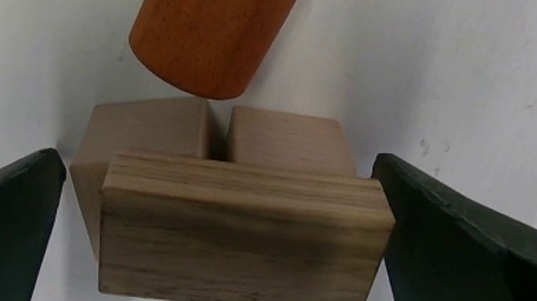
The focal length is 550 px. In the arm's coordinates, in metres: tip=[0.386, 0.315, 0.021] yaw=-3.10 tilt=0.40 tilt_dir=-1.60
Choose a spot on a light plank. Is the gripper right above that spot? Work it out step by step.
Light plank: at (244, 238)
Where the gripper would land: (214, 162)
Gap right in the image ≈ 0.007 m
Gap up in the image ≈ 0.008 m, ignoring height (the point only appears below the landing spot because of the viewpoint)
Image right, in the arm's axes = (cos(yaw), sin(yaw)) = (cos(-3.10), sin(-3.10)) = (-0.999, -0.042)
Image up, in the arm's axes = (-sin(yaw), cos(yaw)) = (0.042, -0.999)
Move = gap right × image right + gap up × image up = 0.007 × (-0.999, -0.042) + 0.008 × (0.042, -0.999) = (-0.007, -0.008) m
Target = tip + move = (0.386, 0.315) + (-0.007, -0.008) = (0.379, 0.307) m
Distance to move = √((-0.007)² + (-0.008)²) = 0.011 m
Lined up (within 0.02 m)? 0.011 < 0.02, so yes
